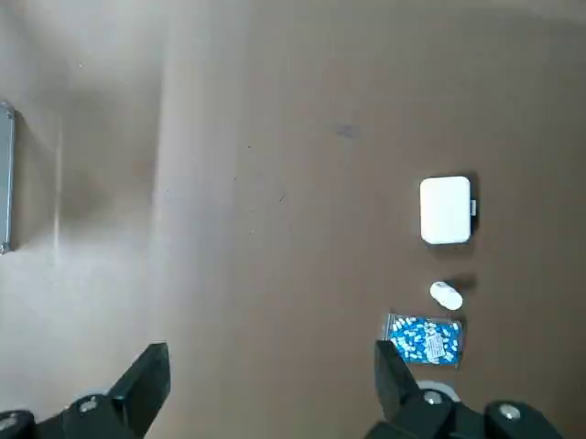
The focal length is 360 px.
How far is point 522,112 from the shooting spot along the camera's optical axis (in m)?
0.587

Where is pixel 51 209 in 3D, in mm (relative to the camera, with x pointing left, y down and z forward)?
(411, -19, 596)

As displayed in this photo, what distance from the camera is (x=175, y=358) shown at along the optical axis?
0.632m

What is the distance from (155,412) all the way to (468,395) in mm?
690

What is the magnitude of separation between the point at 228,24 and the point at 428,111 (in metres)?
0.353

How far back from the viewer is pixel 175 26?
56.2cm

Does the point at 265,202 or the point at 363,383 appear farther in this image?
the point at 363,383

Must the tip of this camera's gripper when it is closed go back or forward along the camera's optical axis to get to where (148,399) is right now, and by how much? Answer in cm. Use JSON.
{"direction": "back", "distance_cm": 3.5}

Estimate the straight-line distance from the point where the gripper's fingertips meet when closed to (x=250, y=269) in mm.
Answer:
463

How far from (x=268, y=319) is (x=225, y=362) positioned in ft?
0.368

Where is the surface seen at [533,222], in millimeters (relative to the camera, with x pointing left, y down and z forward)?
(-415, 3, 610)

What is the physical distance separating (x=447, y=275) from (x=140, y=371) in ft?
1.962

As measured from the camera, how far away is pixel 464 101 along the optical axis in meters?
0.583

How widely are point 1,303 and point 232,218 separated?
0.433 metres

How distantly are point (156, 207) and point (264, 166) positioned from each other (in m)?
0.195

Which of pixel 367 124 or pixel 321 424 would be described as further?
pixel 321 424

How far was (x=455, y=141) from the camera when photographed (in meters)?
0.591

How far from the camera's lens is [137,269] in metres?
0.611

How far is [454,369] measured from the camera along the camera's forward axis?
64.1 cm

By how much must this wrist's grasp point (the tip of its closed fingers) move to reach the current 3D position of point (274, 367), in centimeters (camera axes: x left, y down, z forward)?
(2.7, 20.9, 48.0)

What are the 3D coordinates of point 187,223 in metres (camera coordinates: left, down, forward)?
(0.182, 0.004, 0.602)

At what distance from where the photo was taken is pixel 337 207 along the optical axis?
0.602 m

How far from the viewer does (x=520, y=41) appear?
574 millimetres

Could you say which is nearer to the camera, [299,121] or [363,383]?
[299,121]

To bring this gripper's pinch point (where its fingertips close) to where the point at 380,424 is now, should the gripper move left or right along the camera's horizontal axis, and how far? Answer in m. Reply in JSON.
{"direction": "right", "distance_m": 0.028}
